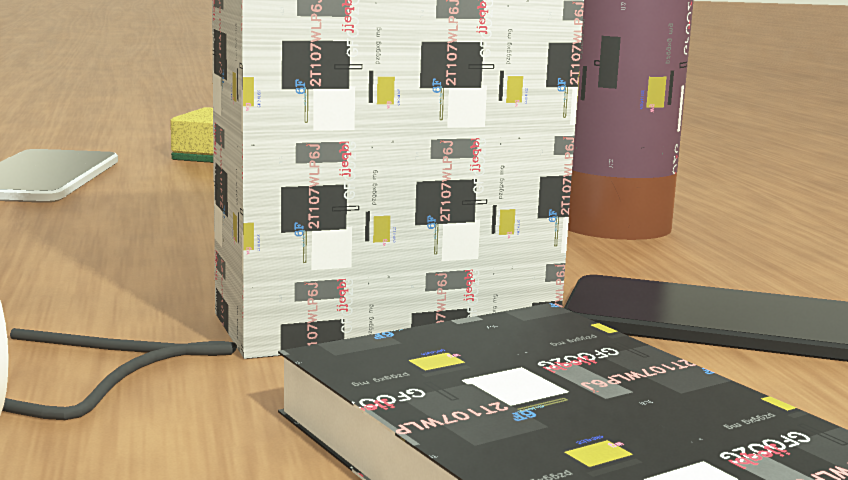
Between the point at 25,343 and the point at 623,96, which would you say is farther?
the point at 623,96

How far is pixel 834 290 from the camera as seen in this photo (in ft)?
2.013

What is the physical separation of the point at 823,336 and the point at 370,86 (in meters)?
0.236

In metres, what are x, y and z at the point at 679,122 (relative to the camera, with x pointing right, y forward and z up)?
(0.163, 0.709, 0.075)

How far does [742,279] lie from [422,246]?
0.226 m

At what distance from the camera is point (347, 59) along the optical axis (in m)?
0.460

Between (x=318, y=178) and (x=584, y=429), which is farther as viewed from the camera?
(x=318, y=178)

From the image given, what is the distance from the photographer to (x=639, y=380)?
402mm

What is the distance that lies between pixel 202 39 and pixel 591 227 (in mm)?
1532

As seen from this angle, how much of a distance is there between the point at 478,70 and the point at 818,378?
0.650ft

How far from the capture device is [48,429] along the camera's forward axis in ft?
1.318

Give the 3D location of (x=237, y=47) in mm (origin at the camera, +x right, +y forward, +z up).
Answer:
(-76, 452, 78)

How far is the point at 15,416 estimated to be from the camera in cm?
41.2

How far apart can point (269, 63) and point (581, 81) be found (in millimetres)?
300

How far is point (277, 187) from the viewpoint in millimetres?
463

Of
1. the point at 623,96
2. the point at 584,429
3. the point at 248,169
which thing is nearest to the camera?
the point at 584,429

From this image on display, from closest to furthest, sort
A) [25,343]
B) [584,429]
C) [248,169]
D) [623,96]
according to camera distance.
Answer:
[584,429] < [248,169] < [25,343] < [623,96]

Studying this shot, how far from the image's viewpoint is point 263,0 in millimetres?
442

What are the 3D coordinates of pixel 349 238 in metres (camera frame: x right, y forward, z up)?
(-0.032, 0.480, 0.001)

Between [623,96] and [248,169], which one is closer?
[248,169]

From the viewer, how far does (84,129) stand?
3.431 feet

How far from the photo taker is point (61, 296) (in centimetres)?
55.2

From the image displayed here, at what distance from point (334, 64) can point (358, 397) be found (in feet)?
0.494
